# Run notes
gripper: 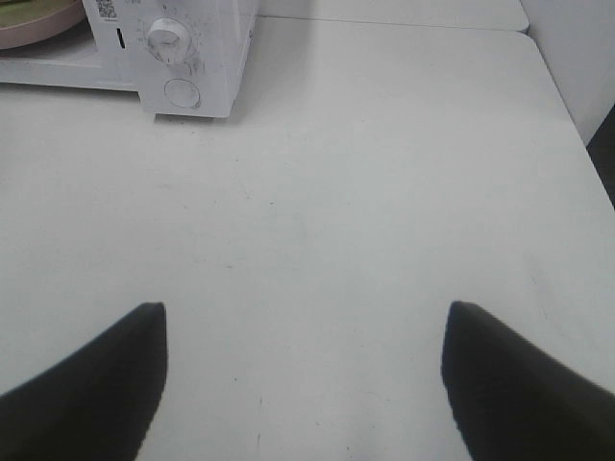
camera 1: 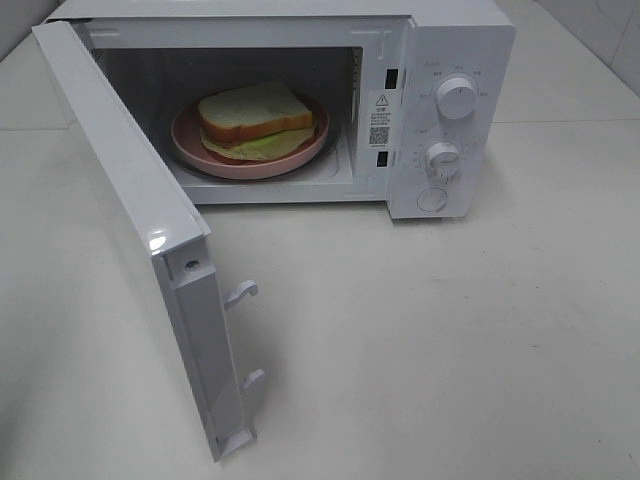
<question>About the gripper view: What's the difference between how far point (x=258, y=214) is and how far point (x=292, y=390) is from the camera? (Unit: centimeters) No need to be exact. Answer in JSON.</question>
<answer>{"estimate_cm": 10}</answer>
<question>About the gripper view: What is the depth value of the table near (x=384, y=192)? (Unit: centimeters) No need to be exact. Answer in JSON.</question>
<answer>{"estimate_cm": 48}</answer>
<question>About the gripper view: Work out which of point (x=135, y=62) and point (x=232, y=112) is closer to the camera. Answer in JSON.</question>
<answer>{"estimate": "point (x=135, y=62)"}</answer>
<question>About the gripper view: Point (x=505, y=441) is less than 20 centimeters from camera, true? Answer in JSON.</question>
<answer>{"estimate": true}</answer>
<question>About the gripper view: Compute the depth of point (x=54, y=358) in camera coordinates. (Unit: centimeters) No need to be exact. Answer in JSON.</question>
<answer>{"estimate_cm": 36}</answer>
